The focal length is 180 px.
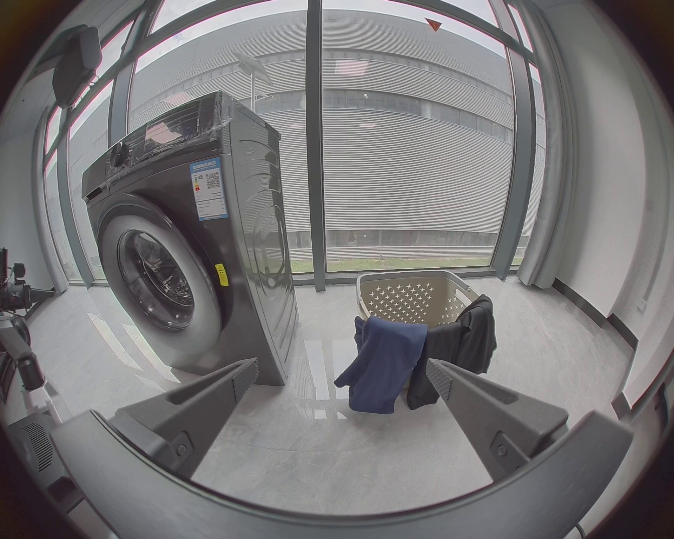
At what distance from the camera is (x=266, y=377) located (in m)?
0.54

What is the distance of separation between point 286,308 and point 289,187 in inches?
27.10

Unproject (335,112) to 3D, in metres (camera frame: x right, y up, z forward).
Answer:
(-0.009, 0.864, 0.810)

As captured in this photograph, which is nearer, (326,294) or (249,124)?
(249,124)

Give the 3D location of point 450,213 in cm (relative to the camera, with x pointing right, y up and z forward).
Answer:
(78.1, 38.7, 110.9)

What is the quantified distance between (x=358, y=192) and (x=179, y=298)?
3.323ft

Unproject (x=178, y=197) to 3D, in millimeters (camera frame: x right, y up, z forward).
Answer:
(-308, 139, 269)

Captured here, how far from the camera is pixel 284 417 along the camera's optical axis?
1.578 ft

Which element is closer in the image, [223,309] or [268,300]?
[223,309]

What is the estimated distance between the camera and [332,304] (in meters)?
1.03

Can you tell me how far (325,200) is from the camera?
104.7 cm

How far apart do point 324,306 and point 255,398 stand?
584mm

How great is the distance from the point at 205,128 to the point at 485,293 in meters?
1.57

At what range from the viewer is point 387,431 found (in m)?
0.44

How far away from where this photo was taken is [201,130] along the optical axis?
0.697 feet

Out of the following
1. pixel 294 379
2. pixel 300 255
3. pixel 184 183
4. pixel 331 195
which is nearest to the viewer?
pixel 184 183

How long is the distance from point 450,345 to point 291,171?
106.1cm

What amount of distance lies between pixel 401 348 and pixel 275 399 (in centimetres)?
48.2

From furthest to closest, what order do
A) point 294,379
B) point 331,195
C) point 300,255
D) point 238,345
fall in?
1. point 300,255
2. point 331,195
3. point 294,379
4. point 238,345

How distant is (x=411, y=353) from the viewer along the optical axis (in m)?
0.37

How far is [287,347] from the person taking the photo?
25.61 inches

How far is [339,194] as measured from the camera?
1.03m

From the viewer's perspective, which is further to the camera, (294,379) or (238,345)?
(294,379)
